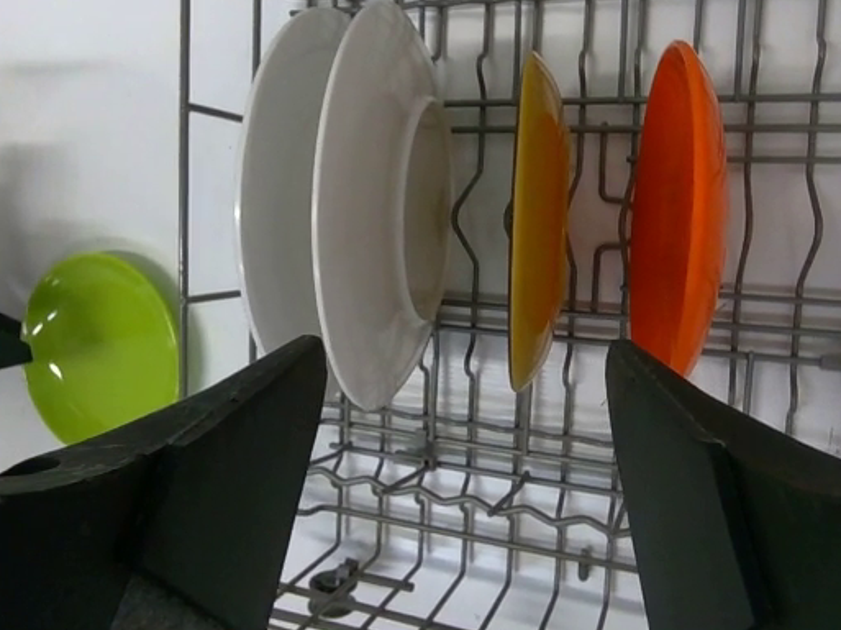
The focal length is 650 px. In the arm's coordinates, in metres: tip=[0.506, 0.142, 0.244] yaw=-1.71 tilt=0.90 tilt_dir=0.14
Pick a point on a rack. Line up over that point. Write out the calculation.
Rack: at (461, 512)
Going straight down, the gripper lands at: (569, 311)
Offset right in the image ≈ -0.087 m
Offset up in the image ≈ -0.132 m
Image right, in the arm's axes = (cos(yaw), sin(yaw)) = (cos(-1.71), sin(-1.71)) = (-0.139, -0.990)
Image up, in the arm's axes = (-sin(yaw), cos(yaw)) = (0.990, -0.139)
Move = offset right · image right + offset up · image up = -0.087 · (-0.139, -0.990) + (-0.132) · (0.990, -0.139) = (-0.119, 0.104) m
Goal = tip + move = (0.506, 0.142) + (-0.119, 0.104) = (0.387, 0.246) m
Length of the move = √((-0.119)² + 0.104²) = 0.158 m
Lined up to begin with (within 0.02 m)? 0.158 ≥ 0.02, so no
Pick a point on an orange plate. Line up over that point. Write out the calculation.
Orange plate: at (690, 273)
Going straight down, the gripper lands at: (569, 311)
Offset right in the image ≈ 0.048 m
Offset up in the image ≈ 0.017 m
Image right, in the arm's axes = (cos(yaw), sin(yaw)) = (cos(-1.71), sin(-1.71)) = (-0.139, -0.990)
Image up, in the arm's axes = (-sin(yaw), cos(yaw)) = (0.990, -0.139)
Move = offset right · image right + offset up · image up = 0.048 · (-0.139, -0.990) + 0.017 · (0.990, -0.139) = (0.010, -0.050) m
Goal = tip + move = (0.506, 0.142) + (0.010, -0.050) = (0.516, 0.092) m
Length of the move = √(0.010² + (-0.050)²) = 0.051 m
Lined up to begin with (within 0.02 m)? 0.051 ≥ 0.02, so no
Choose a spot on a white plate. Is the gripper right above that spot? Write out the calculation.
White plate: at (384, 138)
Going straight down, the gripper lands at: (569, 311)
Offset right in the image ≈ -0.062 m
Offset up in the image ≈ 0.066 m
Image right, in the arm's axes = (cos(yaw), sin(yaw)) = (cos(-1.71), sin(-1.71)) = (-0.139, -0.990)
Image up, in the arm's axes = (-sin(yaw), cos(yaw)) = (0.990, -0.139)
Move = offset right · image right + offset up · image up = -0.062 · (-0.139, -0.990) + 0.066 · (0.990, -0.139) = (0.074, 0.052) m
Goal = tip + move = (0.506, 0.142) + (0.074, 0.052) = (0.580, 0.194) m
Length of the move = √(0.074² + 0.052²) = 0.090 m
Lined up (within 0.02 m)? 0.090 ≥ 0.02, so no
